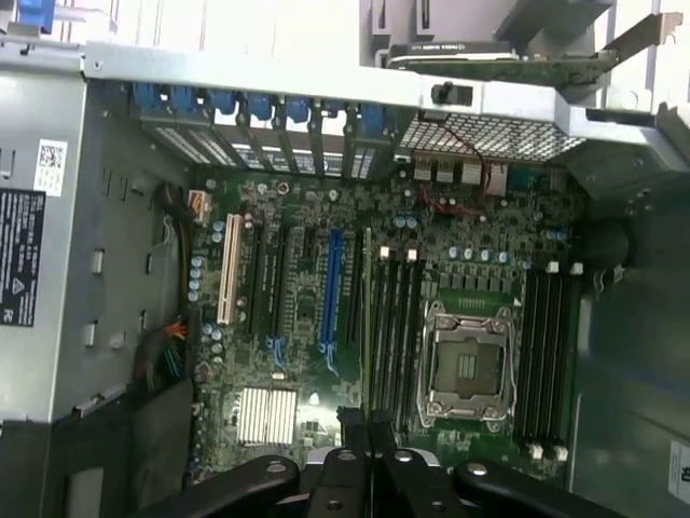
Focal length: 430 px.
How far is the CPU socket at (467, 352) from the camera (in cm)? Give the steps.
Actual span ~ 8.3 cm
Edges: (464, 419), (469, 316)
Span in the image = sqrt((469 - 464)**2 + (419 - 316)**2) = 103 px
Depth = focal length * actual span / span in the image = 430 * 8.3 / 103 = 34.7 cm
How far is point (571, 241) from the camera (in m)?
0.35
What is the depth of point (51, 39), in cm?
19.9
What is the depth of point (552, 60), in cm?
28.9
